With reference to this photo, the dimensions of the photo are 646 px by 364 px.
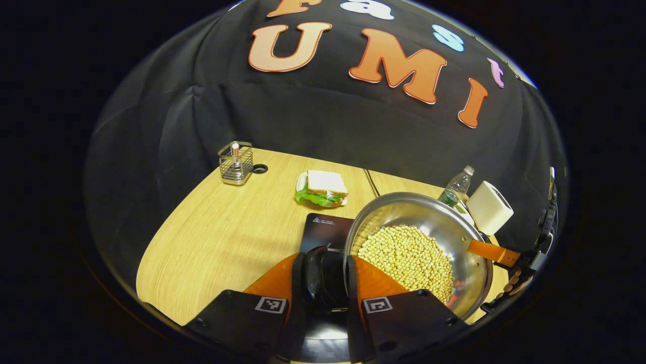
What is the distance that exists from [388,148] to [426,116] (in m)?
0.244

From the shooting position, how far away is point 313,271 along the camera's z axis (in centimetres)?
10.5

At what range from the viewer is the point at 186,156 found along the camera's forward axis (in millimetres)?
543

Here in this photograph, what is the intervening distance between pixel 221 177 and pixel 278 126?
1.200 feet

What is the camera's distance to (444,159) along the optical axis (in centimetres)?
64.8

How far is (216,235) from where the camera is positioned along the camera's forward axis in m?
0.271

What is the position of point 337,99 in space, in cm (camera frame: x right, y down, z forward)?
(5.5, -36.4, 53.4)

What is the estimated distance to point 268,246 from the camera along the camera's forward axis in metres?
0.290

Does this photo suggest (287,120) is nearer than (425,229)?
No

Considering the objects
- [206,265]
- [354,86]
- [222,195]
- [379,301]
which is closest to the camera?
[379,301]

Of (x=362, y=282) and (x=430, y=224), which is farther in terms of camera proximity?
(x=430, y=224)

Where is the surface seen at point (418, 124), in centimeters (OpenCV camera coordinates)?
(40.7, -28.9, 55.6)

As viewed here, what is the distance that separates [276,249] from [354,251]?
17.8 centimetres

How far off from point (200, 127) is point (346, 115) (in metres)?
0.683

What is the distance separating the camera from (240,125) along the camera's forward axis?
2.135 feet

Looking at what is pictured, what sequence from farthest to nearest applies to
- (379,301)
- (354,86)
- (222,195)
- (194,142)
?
1. (194,142)
2. (354,86)
3. (222,195)
4. (379,301)

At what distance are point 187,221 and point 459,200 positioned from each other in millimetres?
719

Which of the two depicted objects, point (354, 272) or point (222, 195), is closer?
point (354, 272)

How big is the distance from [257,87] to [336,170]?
520 millimetres

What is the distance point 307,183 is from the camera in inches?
17.24

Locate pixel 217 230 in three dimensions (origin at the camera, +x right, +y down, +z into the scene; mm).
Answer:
(-228, 114, 282)

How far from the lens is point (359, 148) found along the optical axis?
26.26 inches

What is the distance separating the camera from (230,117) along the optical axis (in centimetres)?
62.8
